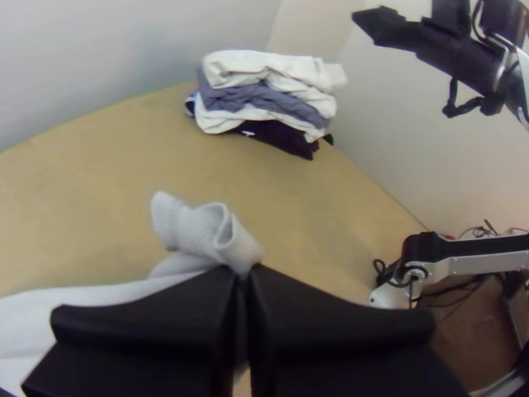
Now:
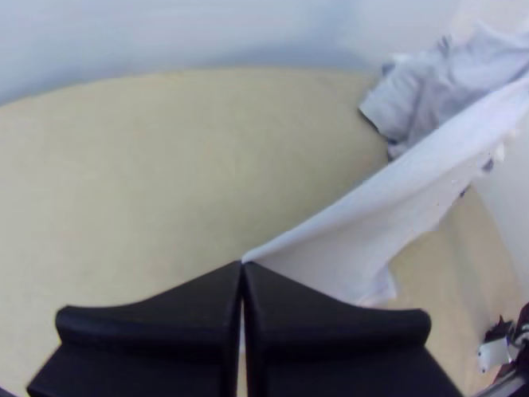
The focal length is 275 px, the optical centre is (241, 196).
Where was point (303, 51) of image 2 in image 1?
[130, 82]
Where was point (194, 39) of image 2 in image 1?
[32, 109]
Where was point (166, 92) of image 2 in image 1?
[18, 162]
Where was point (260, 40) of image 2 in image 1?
[87, 88]
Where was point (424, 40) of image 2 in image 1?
[260, 25]
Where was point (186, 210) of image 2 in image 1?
[42, 252]
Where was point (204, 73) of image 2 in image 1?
[46, 135]
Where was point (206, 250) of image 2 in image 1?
[60, 278]
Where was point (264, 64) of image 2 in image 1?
[99, 106]
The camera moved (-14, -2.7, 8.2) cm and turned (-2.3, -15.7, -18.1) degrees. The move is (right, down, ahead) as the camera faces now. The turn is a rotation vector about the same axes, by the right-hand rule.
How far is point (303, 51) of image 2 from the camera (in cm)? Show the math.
Match in image 1: (130, 82)
Lens distortion: too large to triangulate
Estimated depth ≈ 55.0 cm
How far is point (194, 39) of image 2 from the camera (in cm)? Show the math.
Match in image 1: (32, 109)
Lens distortion: too large to triangulate
Estimated depth ≈ 42.6 cm
